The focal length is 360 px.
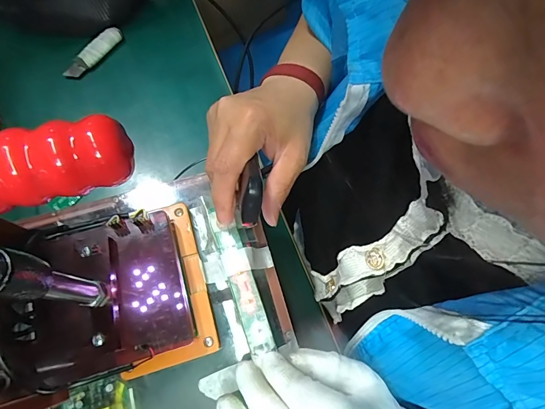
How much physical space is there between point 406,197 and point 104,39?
0.423 meters

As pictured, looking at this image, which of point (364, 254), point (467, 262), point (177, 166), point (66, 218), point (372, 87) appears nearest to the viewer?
point (467, 262)

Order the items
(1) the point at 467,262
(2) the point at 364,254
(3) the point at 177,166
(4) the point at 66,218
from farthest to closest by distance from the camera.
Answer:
1. (3) the point at 177,166
2. (4) the point at 66,218
3. (2) the point at 364,254
4. (1) the point at 467,262

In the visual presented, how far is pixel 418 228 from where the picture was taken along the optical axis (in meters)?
0.238

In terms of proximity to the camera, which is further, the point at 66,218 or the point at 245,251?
the point at 66,218

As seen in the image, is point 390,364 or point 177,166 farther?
point 177,166

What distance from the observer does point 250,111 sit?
25.3 centimetres

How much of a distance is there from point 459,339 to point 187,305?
18.7 cm

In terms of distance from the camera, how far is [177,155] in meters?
0.437

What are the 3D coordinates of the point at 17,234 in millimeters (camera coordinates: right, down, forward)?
(-178, 21, 252)

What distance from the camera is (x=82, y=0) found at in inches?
17.26

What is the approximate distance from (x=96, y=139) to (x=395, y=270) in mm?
215

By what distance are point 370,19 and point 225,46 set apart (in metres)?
1.225

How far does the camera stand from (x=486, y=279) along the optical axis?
197mm

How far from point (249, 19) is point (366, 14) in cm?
114.5

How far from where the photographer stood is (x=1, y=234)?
24.6 cm

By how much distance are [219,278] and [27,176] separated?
0.726ft

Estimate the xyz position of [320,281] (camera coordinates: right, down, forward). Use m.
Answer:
(0.044, 0.070, 0.328)

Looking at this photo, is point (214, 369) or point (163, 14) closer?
point (214, 369)

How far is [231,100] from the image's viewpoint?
0.261 meters

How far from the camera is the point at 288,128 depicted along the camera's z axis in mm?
273

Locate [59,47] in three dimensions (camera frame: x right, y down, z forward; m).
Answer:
(-0.273, -0.201, 0.460)

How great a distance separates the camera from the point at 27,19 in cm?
43.8
